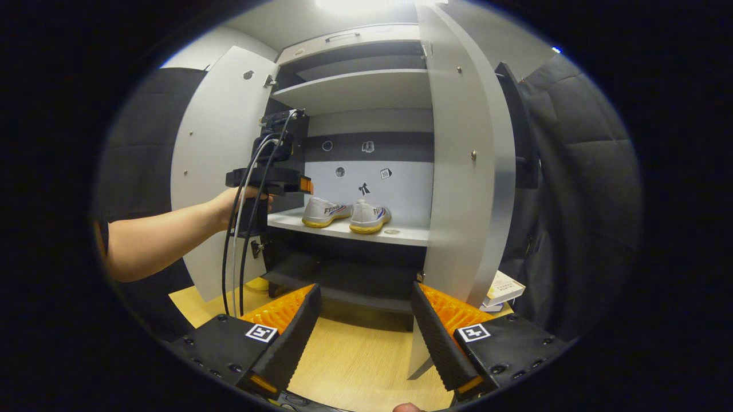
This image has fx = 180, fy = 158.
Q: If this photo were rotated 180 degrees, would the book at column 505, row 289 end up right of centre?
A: no
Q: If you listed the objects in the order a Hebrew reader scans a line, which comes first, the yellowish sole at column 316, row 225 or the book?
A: the book
